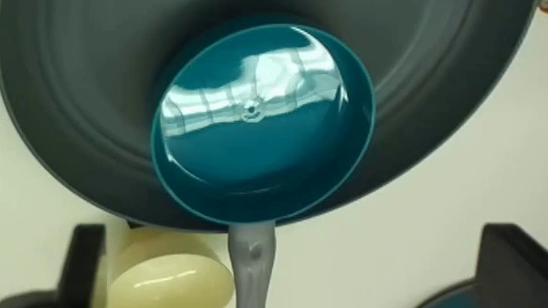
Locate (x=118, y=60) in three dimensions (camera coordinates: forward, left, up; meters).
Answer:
(0.333, 0.076, 0.046)

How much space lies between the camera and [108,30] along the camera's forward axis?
0.320 m

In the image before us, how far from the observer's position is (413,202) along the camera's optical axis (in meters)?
0.488

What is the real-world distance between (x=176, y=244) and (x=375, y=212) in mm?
146

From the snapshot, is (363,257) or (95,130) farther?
(363,257)

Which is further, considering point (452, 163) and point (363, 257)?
point (363, 257)

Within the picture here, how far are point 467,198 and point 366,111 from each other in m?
0.167

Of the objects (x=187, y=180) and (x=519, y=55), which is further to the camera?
(x=519, y=55)

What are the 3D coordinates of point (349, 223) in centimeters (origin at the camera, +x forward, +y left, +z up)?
(48.5, -5.0, -4.7)

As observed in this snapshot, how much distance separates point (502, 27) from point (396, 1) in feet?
0.178

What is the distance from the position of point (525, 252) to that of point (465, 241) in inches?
15.64

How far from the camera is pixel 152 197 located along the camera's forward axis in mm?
375

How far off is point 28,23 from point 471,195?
0.330m

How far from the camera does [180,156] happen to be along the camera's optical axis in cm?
37.2

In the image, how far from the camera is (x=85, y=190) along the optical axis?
345 millimetres

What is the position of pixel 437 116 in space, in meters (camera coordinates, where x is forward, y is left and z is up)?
(0.397, -0.087, 0.020)

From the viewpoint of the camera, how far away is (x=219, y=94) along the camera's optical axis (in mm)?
356

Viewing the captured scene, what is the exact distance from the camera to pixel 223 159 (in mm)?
381

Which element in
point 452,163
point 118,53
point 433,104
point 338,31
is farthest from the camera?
point 452,163

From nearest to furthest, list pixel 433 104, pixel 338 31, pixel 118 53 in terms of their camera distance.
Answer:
1. pixel 118 53
2. pixel 338 31
3. pixel 433 104

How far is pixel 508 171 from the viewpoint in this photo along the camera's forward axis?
1.618 feet

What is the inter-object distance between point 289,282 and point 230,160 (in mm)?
161

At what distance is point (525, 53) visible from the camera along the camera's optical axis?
422mm
